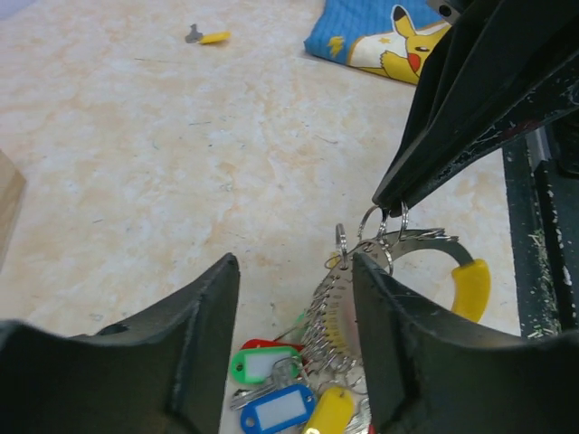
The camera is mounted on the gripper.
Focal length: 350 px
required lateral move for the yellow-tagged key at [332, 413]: right
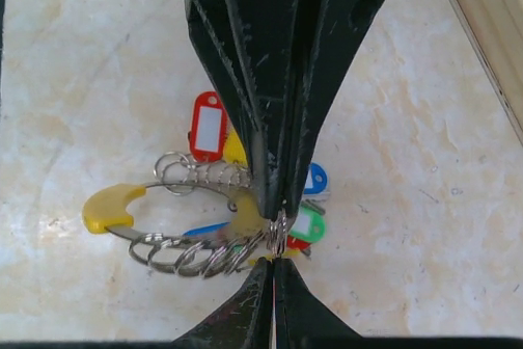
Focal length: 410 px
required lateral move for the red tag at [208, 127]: left
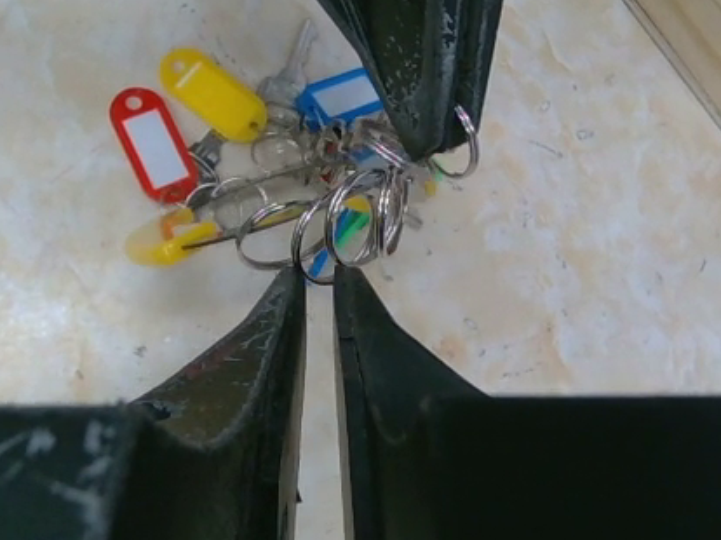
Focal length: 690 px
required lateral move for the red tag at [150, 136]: left
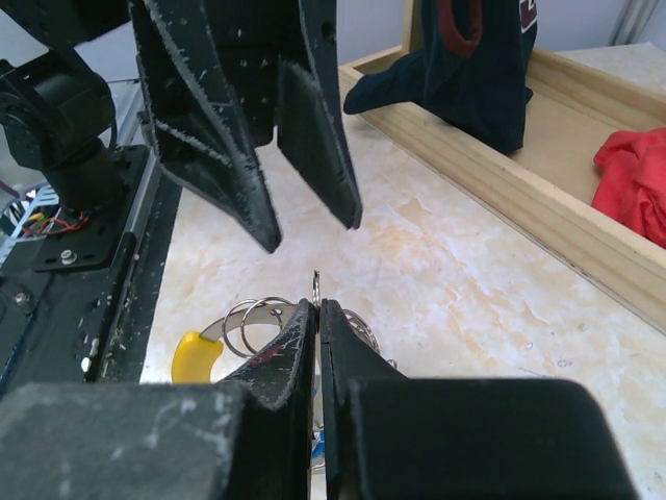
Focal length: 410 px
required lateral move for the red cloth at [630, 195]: right
